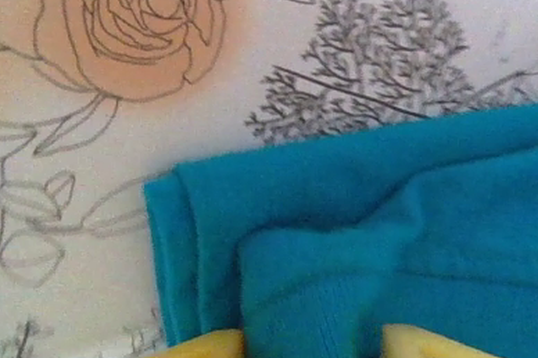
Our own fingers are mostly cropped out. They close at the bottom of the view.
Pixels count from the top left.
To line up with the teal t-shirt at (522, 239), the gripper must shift right.
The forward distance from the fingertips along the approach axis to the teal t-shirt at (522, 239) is 2.1 cm.
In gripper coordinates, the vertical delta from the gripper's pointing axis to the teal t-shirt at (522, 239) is 1.0 cm up.
